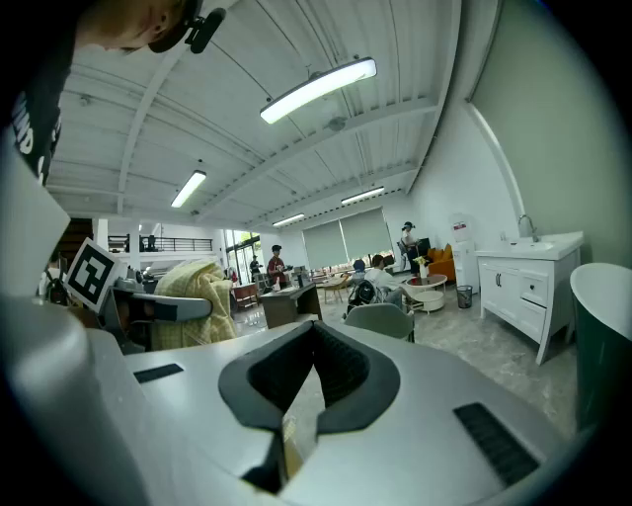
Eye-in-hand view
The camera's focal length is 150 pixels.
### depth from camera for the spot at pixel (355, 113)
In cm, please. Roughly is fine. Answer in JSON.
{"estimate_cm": 159}

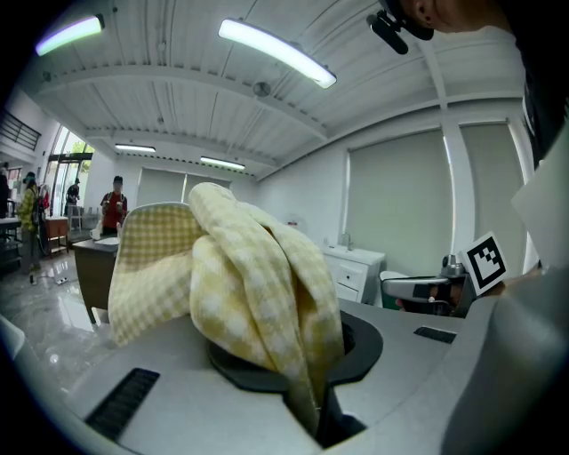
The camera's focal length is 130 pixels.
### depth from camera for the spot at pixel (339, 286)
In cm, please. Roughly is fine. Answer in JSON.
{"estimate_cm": 150}

